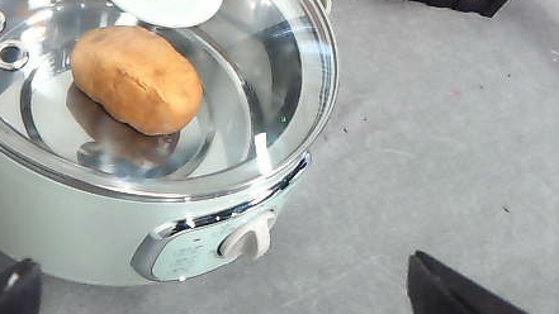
**longest dimension the potato located at (137,80)**
0.091 meters.

**ok so the potato located at (137,80) and the lidded steamer located at (84,210), which one is further away from the camera in this shot**
The potato.

**Before I do anything, I need to know how wide the potato located at (137,80) is.**
0.063 meters.

